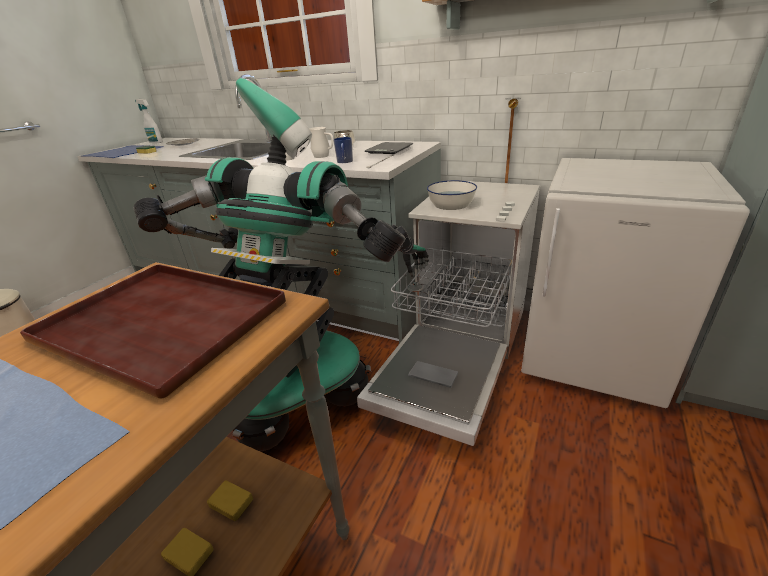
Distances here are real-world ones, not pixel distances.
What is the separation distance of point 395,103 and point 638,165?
1.152 metres

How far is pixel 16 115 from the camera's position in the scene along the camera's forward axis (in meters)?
2.106

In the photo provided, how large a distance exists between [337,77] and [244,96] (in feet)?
3.261

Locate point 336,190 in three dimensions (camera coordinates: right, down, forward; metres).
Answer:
(-0.145, -0.297, 1.185)

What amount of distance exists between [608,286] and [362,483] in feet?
3.665

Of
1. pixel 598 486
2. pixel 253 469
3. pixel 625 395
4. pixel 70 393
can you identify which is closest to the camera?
pixel 70 393

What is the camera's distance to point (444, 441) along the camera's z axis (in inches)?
59.11

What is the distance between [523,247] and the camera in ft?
5.450

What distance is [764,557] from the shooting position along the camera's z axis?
1099 millimetres

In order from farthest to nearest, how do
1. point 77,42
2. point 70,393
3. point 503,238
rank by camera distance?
point 77,42 → point 503,238 → point 70,393

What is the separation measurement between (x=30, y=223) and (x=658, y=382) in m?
3.247

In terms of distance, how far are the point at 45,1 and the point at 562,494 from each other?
3.432 metres

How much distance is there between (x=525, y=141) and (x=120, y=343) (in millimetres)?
1775

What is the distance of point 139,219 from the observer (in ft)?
4.401

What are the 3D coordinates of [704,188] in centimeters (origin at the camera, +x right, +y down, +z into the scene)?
(105.3, -32.7, 128.0)

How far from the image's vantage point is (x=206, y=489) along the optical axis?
1.098 meters

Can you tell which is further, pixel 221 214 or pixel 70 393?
pixel 221 214

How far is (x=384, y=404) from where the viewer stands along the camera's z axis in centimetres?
144.7

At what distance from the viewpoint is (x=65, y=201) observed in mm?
2374

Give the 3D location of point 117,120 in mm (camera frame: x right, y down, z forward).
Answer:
(-1750, -1100, 2557)

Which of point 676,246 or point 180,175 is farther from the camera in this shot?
point 180,175

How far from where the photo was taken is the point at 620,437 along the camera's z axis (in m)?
1.465

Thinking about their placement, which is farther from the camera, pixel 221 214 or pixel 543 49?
pixel 543 49
